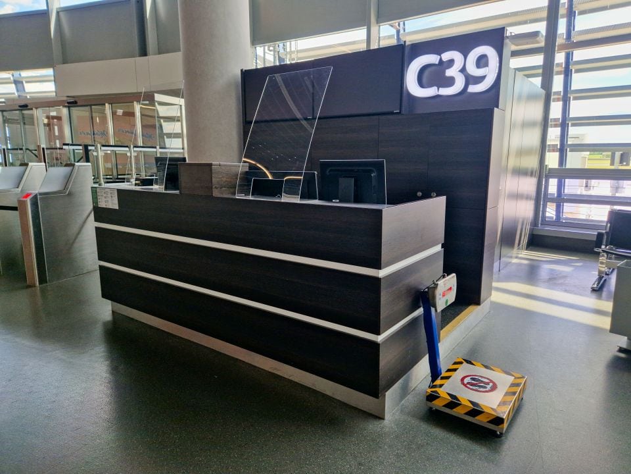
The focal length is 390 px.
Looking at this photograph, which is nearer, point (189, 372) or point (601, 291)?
point (189, 372)

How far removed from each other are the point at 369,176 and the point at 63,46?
10986 millimetres

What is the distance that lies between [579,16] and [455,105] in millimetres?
3964

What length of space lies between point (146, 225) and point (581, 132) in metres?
6.34

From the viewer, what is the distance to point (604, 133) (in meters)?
5.79

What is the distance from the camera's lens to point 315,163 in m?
4.34

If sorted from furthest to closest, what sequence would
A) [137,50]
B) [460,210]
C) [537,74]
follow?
[137,50] > [537,74] > [460,210]

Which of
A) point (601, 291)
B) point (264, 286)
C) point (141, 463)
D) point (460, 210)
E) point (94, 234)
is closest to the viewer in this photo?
point (141, 463)

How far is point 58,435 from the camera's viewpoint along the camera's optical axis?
1963mm

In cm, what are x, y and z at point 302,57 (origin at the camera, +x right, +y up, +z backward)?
(-28, 371, -805)

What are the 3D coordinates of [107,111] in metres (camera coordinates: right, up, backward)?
(-4.21, 2.53, -7.88)

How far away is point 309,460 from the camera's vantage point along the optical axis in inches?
70.3

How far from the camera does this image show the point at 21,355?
9.21 feet

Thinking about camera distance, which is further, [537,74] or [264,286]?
[537,74]

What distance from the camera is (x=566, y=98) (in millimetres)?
6004

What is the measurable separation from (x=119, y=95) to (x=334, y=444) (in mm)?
9742

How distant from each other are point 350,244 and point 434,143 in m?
1.89

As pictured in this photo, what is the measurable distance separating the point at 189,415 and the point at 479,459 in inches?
58.3

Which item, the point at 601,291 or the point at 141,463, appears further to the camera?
the point at 601,291

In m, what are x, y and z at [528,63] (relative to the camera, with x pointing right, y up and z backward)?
(3.41, 2.77, -6.22)

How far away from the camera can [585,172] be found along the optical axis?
593 cm

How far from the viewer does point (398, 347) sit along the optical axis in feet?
7.19

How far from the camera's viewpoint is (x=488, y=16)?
6.27 m
